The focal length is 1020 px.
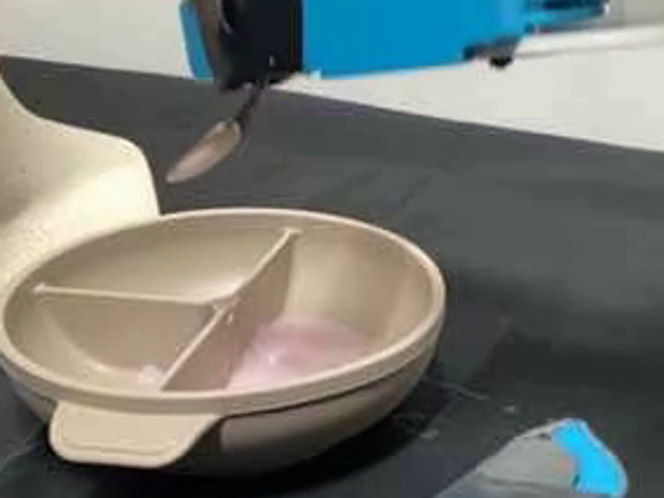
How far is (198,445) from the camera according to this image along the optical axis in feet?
1.111

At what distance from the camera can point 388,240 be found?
45.2 centimetres

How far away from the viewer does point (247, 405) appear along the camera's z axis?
1.104ft

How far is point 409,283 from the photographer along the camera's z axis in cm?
43.5

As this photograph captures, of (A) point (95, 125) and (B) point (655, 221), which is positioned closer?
(B) point (655, 221)

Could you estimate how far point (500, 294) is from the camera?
1.623 feet

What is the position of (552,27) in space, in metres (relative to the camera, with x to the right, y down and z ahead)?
(0.066, -0.067, 0.311)

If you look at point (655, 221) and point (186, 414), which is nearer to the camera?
point (186, 414)

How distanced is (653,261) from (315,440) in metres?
0.241

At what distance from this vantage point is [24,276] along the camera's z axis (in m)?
0.430

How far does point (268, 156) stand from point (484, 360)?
0.282 meters

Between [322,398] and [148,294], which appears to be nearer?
[322,398]

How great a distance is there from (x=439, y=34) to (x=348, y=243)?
17.3cm

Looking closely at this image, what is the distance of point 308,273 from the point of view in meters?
0.476

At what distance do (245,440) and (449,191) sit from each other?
30.3 cm

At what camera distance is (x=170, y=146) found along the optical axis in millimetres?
706

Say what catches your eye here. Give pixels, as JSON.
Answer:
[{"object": "grey spoon", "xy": [217, 146]}]

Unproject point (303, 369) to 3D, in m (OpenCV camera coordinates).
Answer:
(-0.011, 0.049, 0.414)
